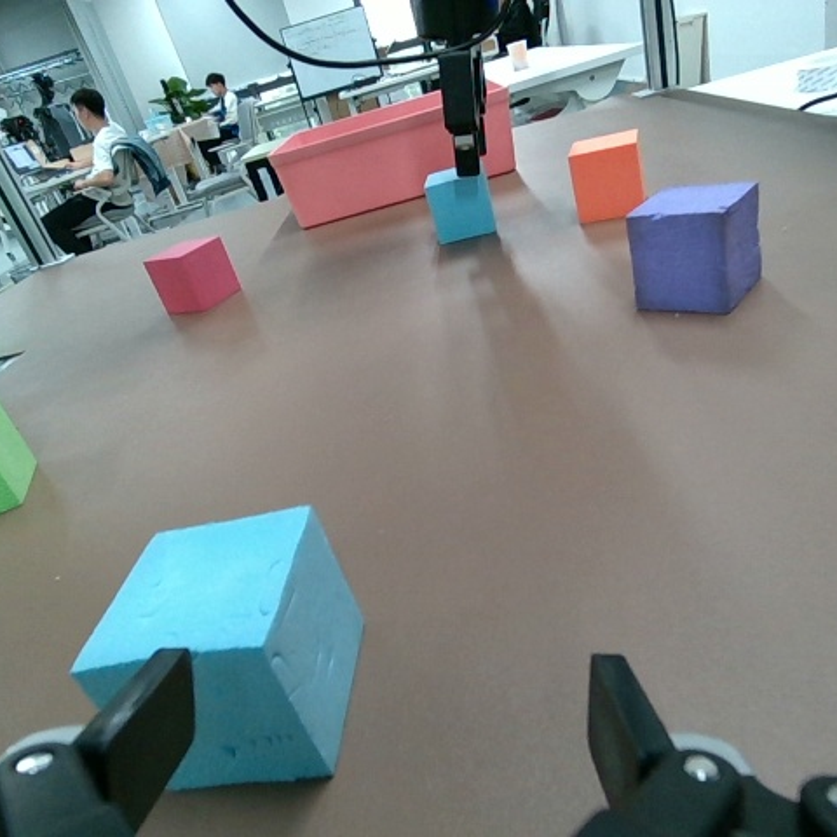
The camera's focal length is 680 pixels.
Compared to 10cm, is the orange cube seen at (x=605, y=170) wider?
Nope
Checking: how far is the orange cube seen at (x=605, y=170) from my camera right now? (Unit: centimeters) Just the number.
59.9
